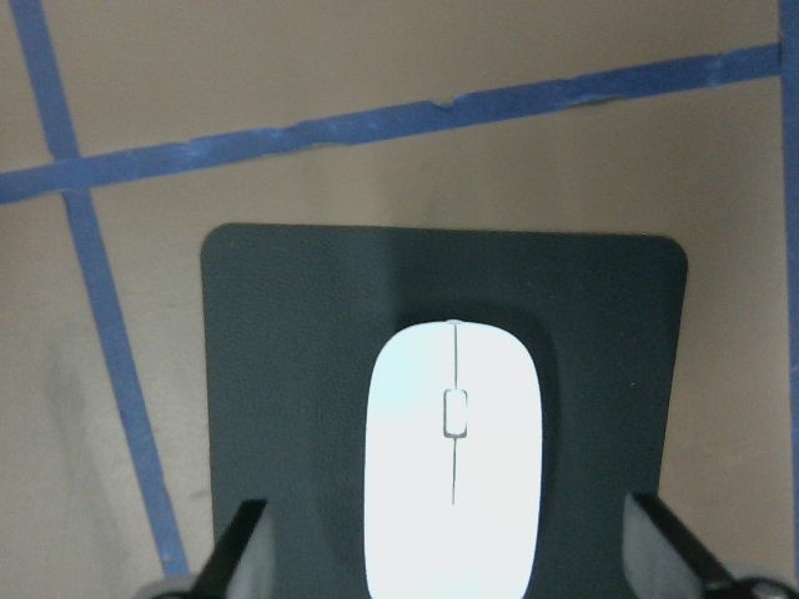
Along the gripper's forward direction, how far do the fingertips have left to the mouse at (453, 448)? Estimated 3.4 cm.
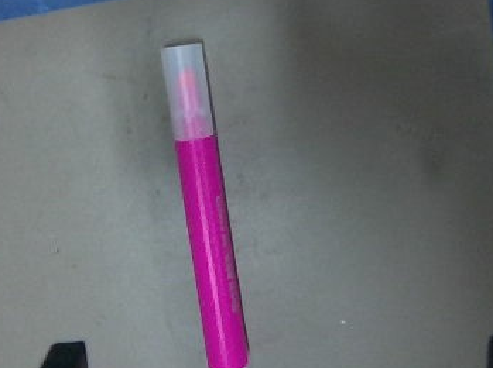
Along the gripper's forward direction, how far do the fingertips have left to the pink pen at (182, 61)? Estimated 8.9 cm.
